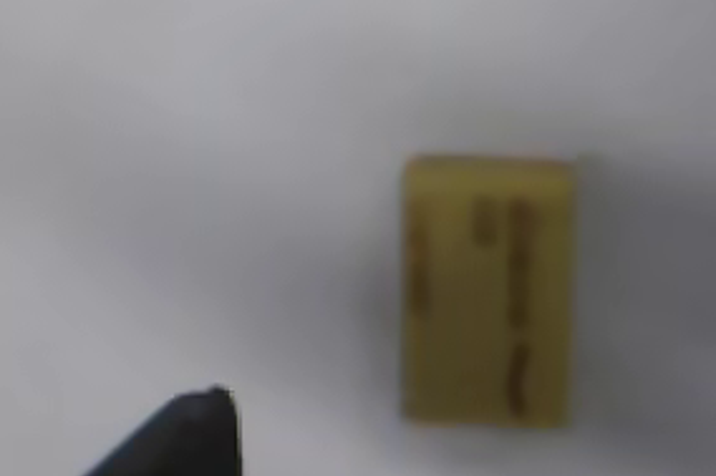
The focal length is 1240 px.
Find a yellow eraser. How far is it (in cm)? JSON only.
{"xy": [490, 285], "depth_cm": 14.9}
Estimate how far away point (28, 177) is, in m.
0.165
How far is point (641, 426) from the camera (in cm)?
16.5
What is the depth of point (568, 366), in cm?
15.1
